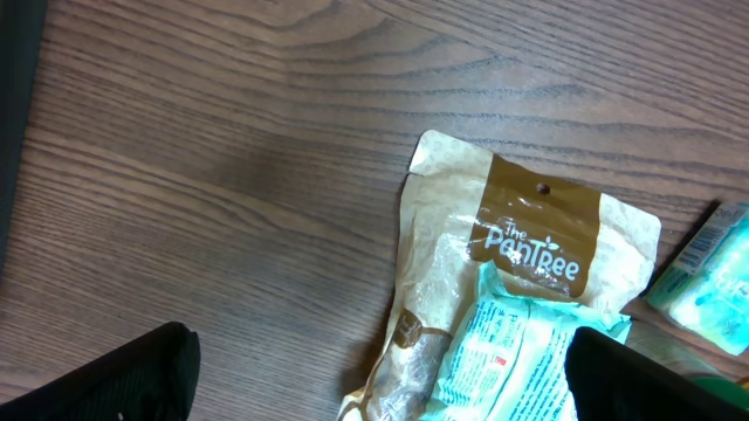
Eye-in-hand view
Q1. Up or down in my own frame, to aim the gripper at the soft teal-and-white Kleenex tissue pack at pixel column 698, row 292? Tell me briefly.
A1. It's down in the gripper's frame.

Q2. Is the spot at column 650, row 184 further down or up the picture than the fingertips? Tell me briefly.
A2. In the picture, the spot at column 650, row 184 appears further up.

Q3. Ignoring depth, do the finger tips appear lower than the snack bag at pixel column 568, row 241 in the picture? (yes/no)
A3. Yes.

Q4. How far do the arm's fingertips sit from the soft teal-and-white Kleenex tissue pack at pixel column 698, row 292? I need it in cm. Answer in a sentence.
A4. Measured from the fingertips, the soft teal-and-white Kleenex tissue pack at pixel column 698, row 292 is 21.6 cm away.

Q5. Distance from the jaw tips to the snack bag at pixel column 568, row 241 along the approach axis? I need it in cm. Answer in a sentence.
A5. Projected onto the approach axis, the distance from the fingertips to the snack bag at pixel column 568, row 241 comes to 11.0 cm.

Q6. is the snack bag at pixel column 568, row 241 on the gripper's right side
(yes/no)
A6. yes

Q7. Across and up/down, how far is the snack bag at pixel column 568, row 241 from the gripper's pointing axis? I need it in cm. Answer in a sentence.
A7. The gripper should go 10.7 cm to the right and 3.5 cm down.

